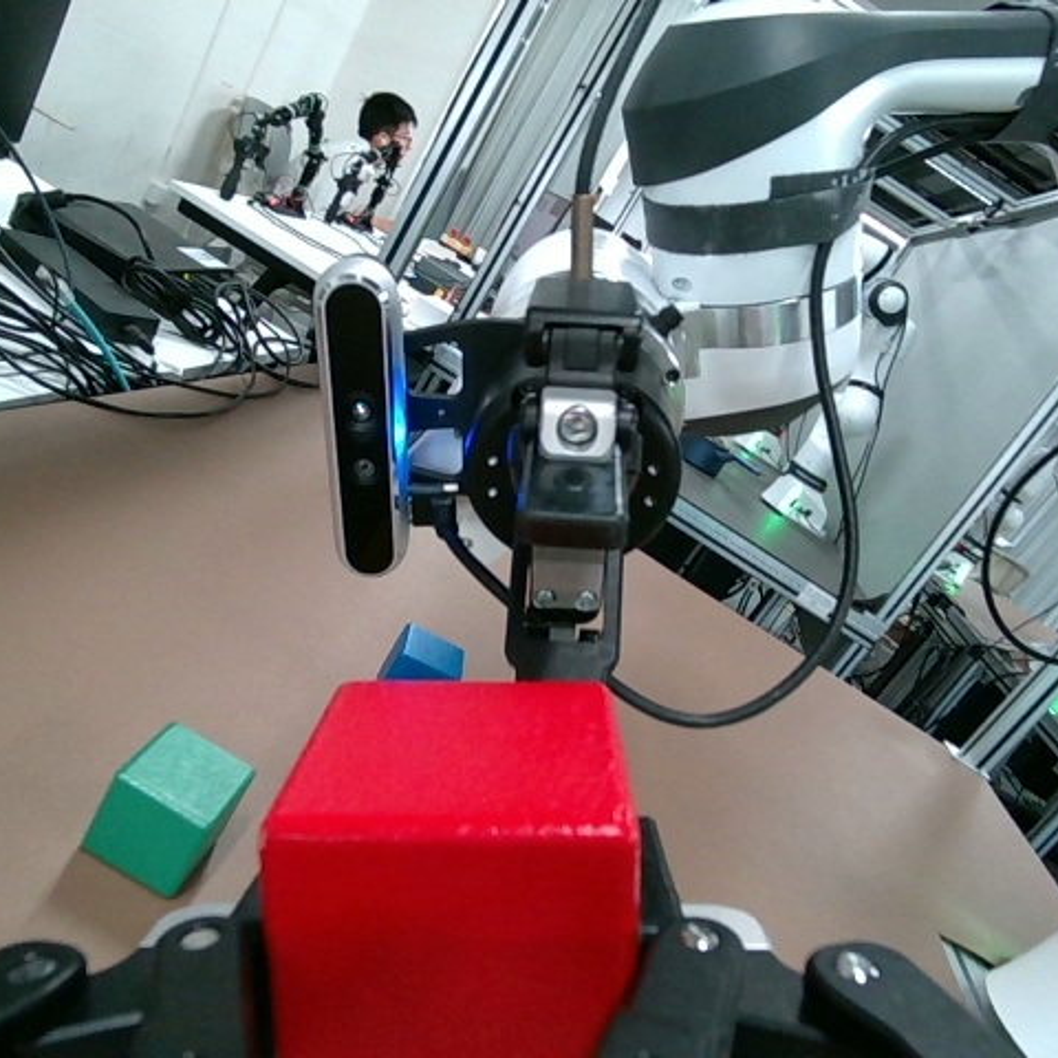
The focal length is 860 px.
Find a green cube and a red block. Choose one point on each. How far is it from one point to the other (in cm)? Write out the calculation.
Green cube: at (168, 805), depth ≈ 38.5 cm
Red block: at (452, 832), depth ≈ 10.4 cm
Difference across the image ≈ 17.5 cm
Depth difference = 38.5 − 10.4 = 28.1 cm
Distance = √(difference across the image² + depth difference²) = √(17.5² + 28.1²) = 33.1 cm
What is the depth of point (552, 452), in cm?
26.7
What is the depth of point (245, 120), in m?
2.33
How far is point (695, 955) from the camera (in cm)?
11.1
